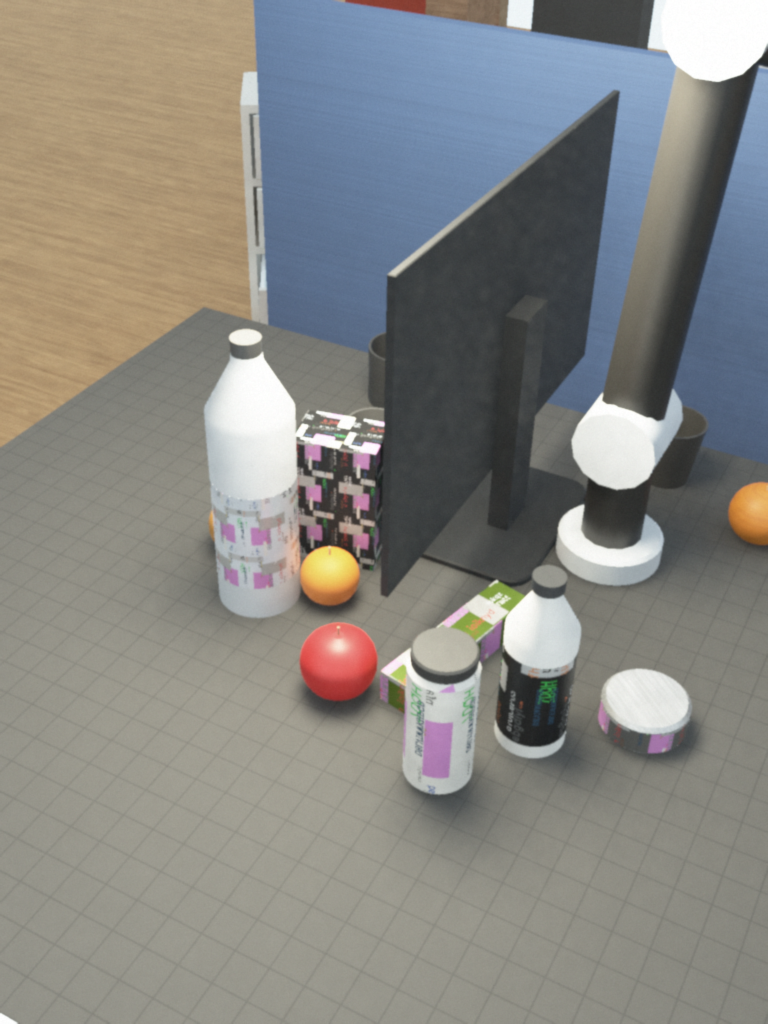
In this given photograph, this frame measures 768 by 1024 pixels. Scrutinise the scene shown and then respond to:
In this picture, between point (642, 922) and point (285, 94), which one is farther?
point (285, 94)

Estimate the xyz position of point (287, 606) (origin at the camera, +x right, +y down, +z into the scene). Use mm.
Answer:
(-103, 101, 1275)

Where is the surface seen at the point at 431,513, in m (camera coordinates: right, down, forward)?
(0.048, 0.002, 1.207)

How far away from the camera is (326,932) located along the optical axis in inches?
37.96

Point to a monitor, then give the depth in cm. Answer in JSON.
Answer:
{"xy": [491, 364], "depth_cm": 123.6}

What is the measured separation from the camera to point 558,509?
55.65 inches

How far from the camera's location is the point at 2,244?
3.609 metres

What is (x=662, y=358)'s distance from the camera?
3.830 feet

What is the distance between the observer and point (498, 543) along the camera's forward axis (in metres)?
1.359

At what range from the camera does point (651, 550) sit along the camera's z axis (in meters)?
1.314

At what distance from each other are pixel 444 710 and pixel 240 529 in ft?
1.018

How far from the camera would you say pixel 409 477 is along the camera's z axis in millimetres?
1122

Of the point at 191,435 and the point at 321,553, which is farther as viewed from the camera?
the point at 191,435

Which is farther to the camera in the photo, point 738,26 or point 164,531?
point 164,531

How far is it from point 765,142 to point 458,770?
3.006 feet

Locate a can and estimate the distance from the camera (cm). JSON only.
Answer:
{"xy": [644, 711], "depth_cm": 111.8}

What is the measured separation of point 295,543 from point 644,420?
379 millimetres

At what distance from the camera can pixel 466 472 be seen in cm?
126.8

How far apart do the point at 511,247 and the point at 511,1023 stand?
27.91 inches
